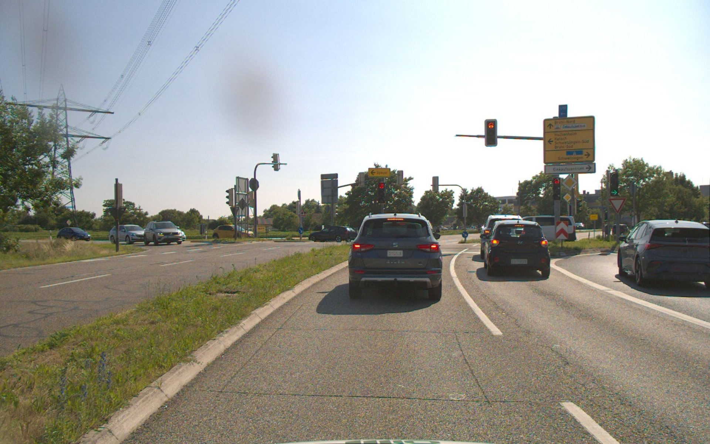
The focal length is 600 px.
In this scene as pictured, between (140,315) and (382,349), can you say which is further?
(140,315)

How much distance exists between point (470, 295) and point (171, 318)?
20.4 feet

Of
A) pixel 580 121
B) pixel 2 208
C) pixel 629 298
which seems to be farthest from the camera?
pixel 580 121

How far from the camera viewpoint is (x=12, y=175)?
1934 centimetres

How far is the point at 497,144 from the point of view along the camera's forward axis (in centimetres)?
3154

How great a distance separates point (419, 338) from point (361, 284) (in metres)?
3.43

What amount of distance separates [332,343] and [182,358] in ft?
6.58

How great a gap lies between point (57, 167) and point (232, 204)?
62.0 feet

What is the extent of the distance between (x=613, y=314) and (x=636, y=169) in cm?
6618

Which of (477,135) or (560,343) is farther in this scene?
(477,135)

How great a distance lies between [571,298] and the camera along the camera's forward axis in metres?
11.8

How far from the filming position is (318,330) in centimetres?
820

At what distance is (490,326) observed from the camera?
8.60 m

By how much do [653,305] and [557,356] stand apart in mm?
5085

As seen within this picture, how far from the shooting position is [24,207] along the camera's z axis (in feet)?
71.0

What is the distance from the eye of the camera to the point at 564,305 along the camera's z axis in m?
10.7

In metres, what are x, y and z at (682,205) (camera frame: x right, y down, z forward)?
(39.43, -1.45, 73.23)

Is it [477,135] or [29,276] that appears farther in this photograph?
[477,135]

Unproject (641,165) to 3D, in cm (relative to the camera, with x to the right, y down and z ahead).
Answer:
(3229, -582, 6861)

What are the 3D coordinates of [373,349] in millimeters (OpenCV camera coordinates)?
(147, 1468, 7035)

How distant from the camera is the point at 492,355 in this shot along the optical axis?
6.77 metres

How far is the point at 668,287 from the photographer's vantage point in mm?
13875

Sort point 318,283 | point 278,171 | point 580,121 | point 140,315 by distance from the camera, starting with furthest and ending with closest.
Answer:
point 278,171, point 580,121, point 318,283, point 140,315
